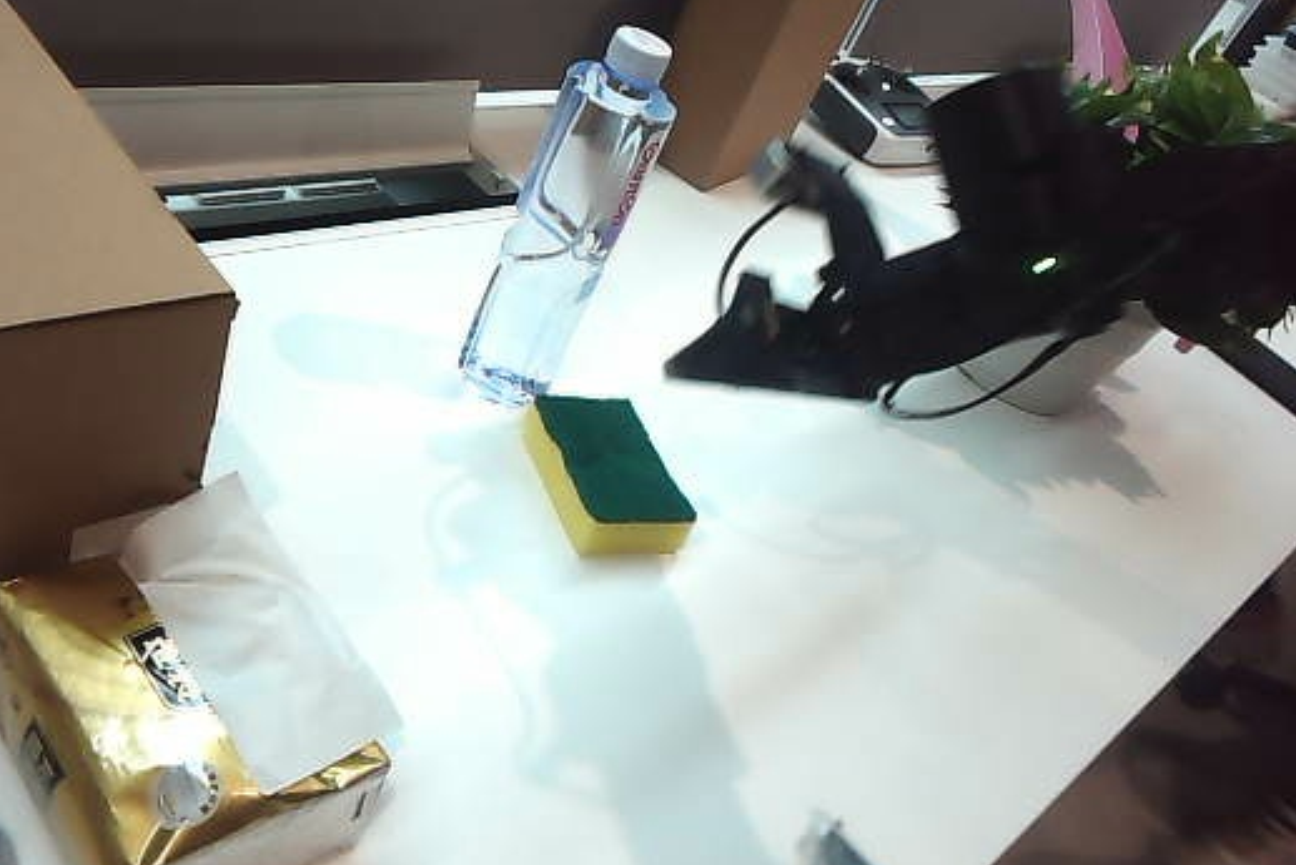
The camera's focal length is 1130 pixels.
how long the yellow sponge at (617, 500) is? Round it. Around 4 in, longest side.
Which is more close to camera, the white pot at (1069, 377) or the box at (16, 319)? It looks like the box is nearer.
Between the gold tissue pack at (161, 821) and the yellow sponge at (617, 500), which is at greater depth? I think the yellow sponge.
